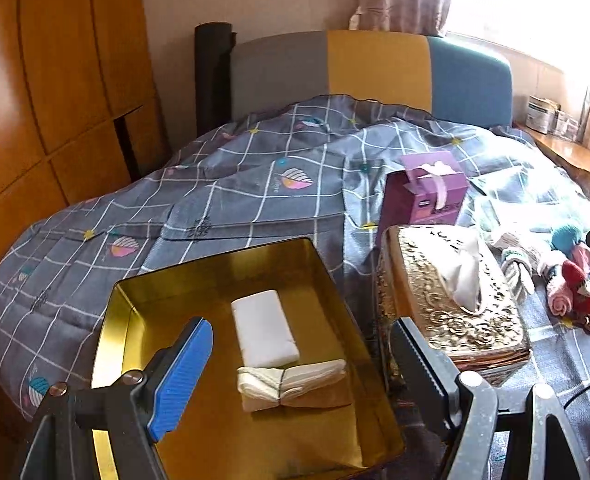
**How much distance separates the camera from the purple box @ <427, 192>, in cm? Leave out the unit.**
30.2

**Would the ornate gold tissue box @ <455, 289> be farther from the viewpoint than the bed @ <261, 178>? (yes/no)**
No

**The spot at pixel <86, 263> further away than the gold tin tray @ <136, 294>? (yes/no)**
Yes

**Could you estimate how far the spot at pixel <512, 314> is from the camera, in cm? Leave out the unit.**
17.9

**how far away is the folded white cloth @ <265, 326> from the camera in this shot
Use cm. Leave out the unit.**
30.2

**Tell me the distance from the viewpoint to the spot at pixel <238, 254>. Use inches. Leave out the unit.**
14.0

